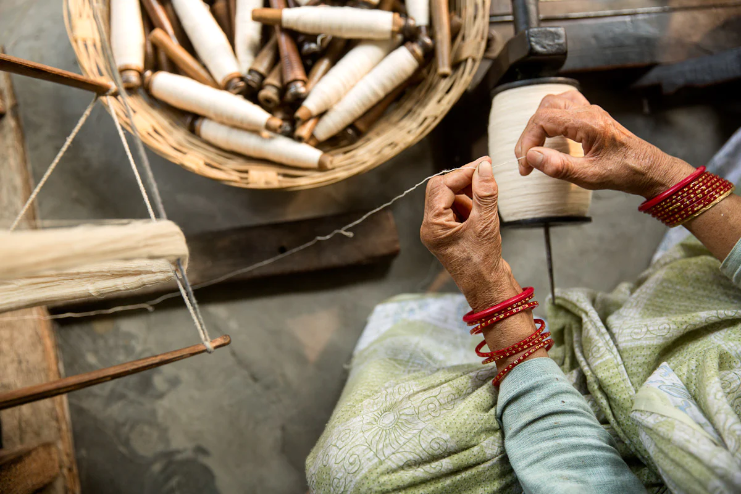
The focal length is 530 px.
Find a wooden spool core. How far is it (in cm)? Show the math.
Location: (536, 185)
Edges: (515, 83), (545, 222)
Size in pixels = √((545 - 515)² + (222 - 83)²) = 142 px
Actual size ≈ 14.8 cm
Depth = focal length × actual size / size in pixels = 530 × 14.8 / 142 = 55.2 cm
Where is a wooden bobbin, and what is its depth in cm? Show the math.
Location: (338, 21)
Edges: (252, 15), (415, 27)
Size in pixels = √((415 - 252)² + (27 - 15)²) = 163 px
Actual size ≈ 19.2 cm
Depth = focal length × actual size / size in pixels = 530 × 19.2 / 163 = 62.4 cm
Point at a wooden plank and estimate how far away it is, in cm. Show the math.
Location: (275, 243)
Edges: (53, 308), (394, 231)
Size in pixels = √((394 - 53)² + (308 - 231)²) = 350 px
Actual size ≈ 46.5 cm
Depth = focal length × actual size / size in pixels = 530 × 46.5 / 350 = 70.4 cm
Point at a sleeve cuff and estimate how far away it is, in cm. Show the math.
Location: (527, 379)
Edges: (496, 398), (555, 362)
Size in pixels = √((555 - 496)² + (398 - 362)²) = 69 px
Actual size ≈ 6.1 cm
Depth = focal length × actual size / size in pixels = 530 × 6.1 / 69 = 46.9 cm
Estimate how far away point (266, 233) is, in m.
0.70
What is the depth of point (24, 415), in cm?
67.2
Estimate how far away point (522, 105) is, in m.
0.54
